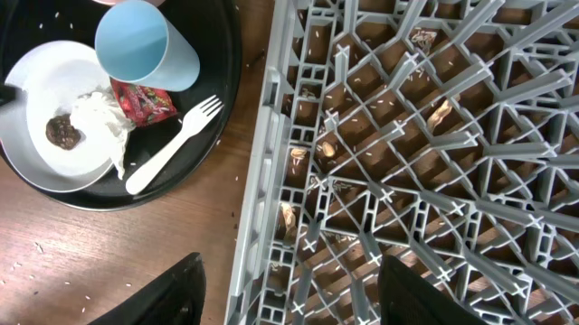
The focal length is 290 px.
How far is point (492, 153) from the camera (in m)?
0.28
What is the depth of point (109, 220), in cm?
37.6
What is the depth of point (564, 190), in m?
0.28
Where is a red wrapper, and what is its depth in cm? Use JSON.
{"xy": [146, 103], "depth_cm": 34.0}
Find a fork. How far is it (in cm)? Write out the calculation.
Position in the image: (204, 112)
Opposite edges: (126, 190), (217, 98)
Size in the image = sqrt((217 - 126)**2 + (190 - 98)**2) = 129 px
Actual size ~ 16.1 cm
Depth = focal length * actual size / size in the image = 290 * 16.1 / 129 = 36.2 cm
